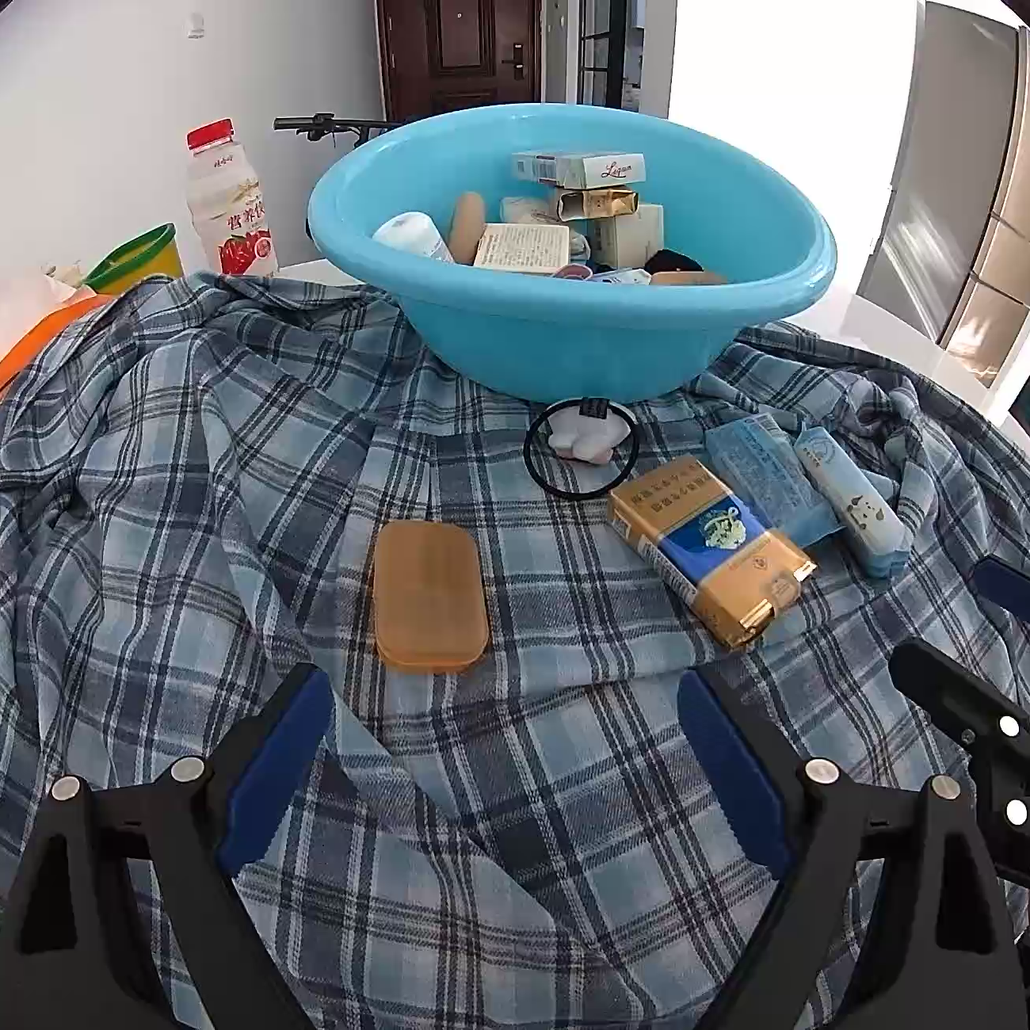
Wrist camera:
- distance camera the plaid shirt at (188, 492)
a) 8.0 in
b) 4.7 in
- a)
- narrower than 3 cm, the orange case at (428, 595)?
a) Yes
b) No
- b)
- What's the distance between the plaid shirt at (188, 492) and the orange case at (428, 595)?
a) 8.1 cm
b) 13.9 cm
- b)
